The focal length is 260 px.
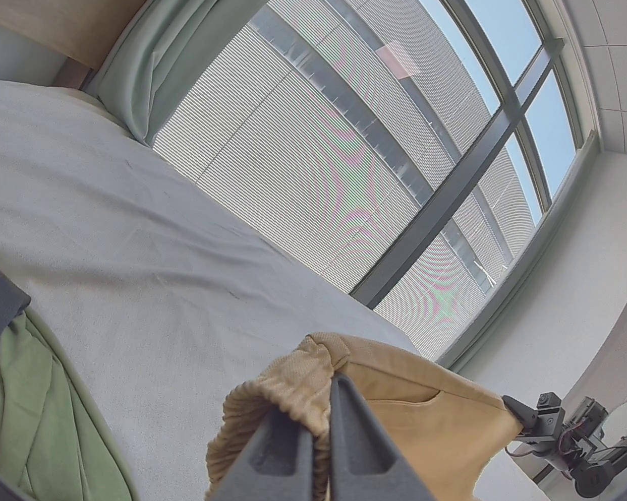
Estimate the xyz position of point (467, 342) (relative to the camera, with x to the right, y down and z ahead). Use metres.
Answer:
(1.165, 0.711, 1.751)

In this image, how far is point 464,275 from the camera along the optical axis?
5.427 ft

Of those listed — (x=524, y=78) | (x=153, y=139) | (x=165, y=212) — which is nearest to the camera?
(x=165, y=212)

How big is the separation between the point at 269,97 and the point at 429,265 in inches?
49.96

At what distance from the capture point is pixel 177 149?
2.945ft

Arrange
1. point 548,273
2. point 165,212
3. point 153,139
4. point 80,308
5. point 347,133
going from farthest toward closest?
point 548,273 > point 347,133 > point 153,139 > point 165,212 > point 80,308

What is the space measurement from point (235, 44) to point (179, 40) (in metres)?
0.246

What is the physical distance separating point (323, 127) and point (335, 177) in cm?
23.9

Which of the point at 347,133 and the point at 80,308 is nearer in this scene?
the point at 80,308

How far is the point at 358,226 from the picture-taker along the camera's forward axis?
135.3 centimetres

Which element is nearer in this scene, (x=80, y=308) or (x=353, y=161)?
(x=80, y=308)

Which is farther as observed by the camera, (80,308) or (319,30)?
(319,30)

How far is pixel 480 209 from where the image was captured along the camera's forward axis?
4.980ft

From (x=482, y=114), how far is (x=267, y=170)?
1.430 m

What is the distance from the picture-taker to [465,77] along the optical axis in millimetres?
1240

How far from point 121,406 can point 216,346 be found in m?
0.144

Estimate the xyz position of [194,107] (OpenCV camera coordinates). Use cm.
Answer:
(-45.1, -53.9, 85.4)

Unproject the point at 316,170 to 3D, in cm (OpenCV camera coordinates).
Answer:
(1.3, -36.1, 114.7)

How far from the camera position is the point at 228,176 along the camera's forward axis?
101.6 centimetres

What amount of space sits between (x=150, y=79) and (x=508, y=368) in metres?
2.593

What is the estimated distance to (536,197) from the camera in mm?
1732

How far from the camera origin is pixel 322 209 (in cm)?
123.6

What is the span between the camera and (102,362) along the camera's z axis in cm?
16.3
